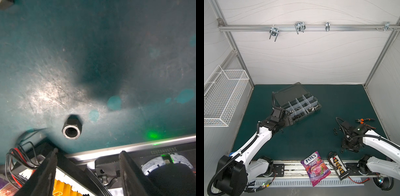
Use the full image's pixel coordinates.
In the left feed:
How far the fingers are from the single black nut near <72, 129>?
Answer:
approx. 45 millimetres
